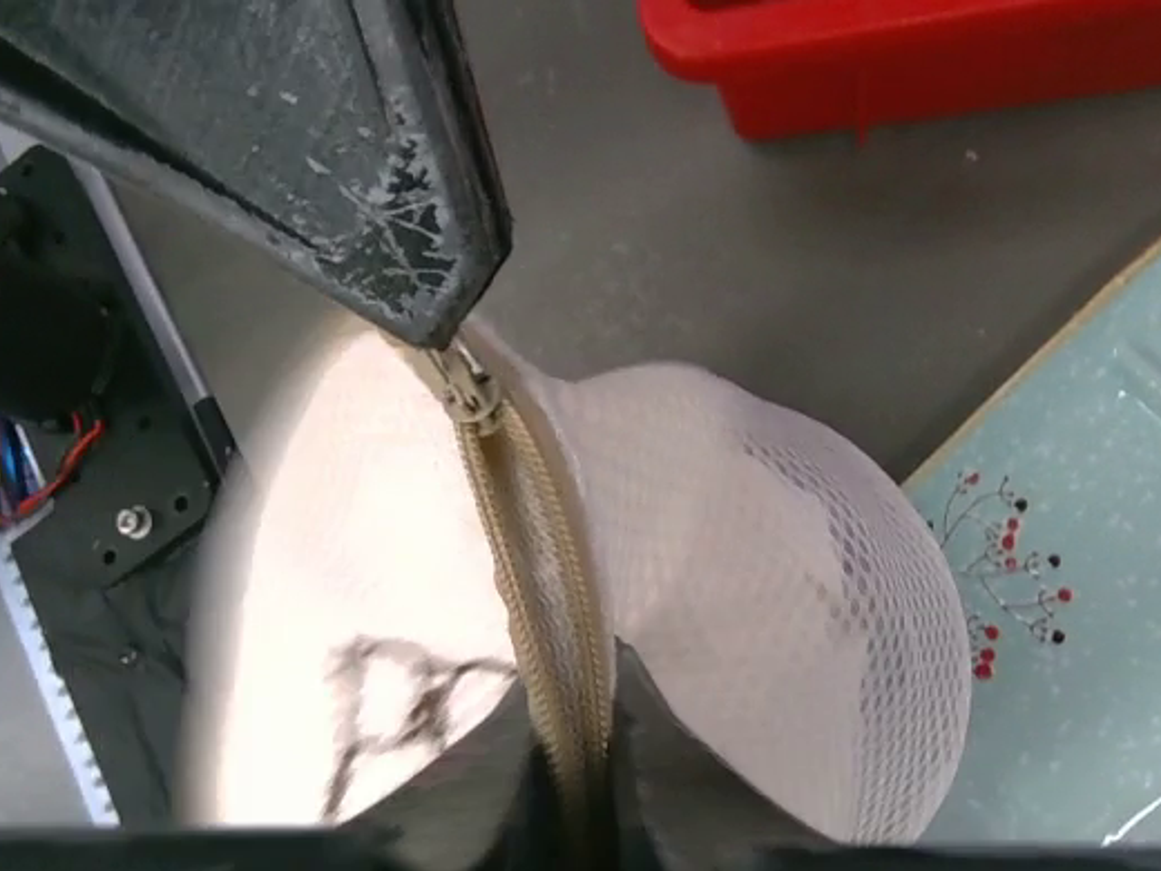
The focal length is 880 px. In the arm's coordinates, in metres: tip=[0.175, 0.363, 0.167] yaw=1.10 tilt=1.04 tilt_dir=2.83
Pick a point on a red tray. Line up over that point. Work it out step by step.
Red tray: at (795, 65)
Where the gripper would land: (706, 666)
Offset right in the picture ≈ 0.037 m
Offset up in the picture ≈ 0.159 m
Picture right, in the arm's axes = (cos(yaw), sin(yaw)) = (cos(1.10), sin(1.10)) = (0.454, 0.891)
Picture up, in the arm's axes = (-sin(yaw), cos(yaw)) = (-0.891, 0.454)
Move = offset right · picture right + offset up · picture up = 0.037 · (0.454, 0.891) + 0.159 · (-0.891, 0.454) = (-0.125, 0.105) m
New position = tip + move = (0.175, 0.363) + (-0.125, 0.105) = (0.050, 0.468) m
Distance to move = √((-0.125)² + 0.105²) = 0.163 m
Already lined up (within 0.02 m)? 0.163 ≥ 0.02, so no
